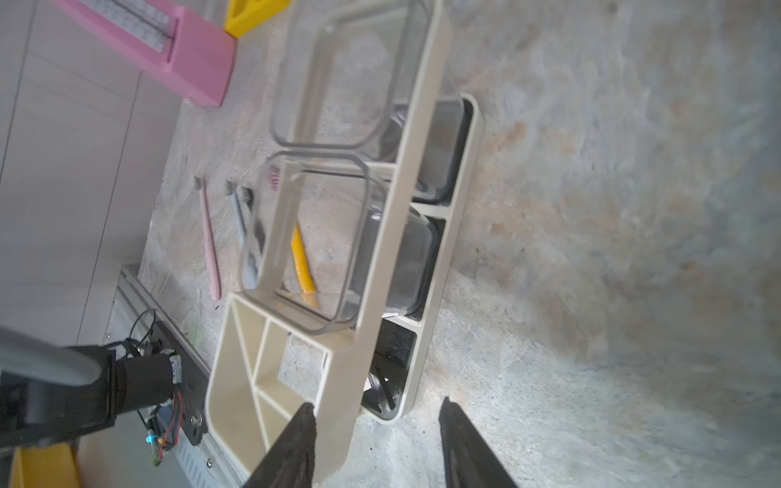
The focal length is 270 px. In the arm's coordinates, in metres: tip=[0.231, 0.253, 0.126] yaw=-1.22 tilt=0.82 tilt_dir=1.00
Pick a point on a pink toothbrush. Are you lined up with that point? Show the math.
Pink toothbrush: at (210, 255)
Going straight down, the gripper lands at: (468, 361)
Offset right in the picture ≈ -0.348 m
Offset up in the picture ≈ 0.096 m
Picture right, in the arm's axes = (cos(yaw), sin(yaw)) = (cos(-1.22), sin(-1.22)) = (0.344, -0.939)
Picture up, in the arm's axes = (-sin(yaw), cos(yaw)) = (0.939, 0.344)
Move = offset right × picture right + offset up × picture up = -0.348 × (0.344, -0.939) + 0.096 × (0.939, 0.344) = (-0.030, 0.360) m
Target = tip + move = (0.231, 0.253) + (-0.030, 0.360) = (0.201, 0.613) m
Distance to move = √((-0.030)² + 0.360²) = 0.361 m
Lined up (within 0.02 m)? 0.361 ≥ 0.02, so no
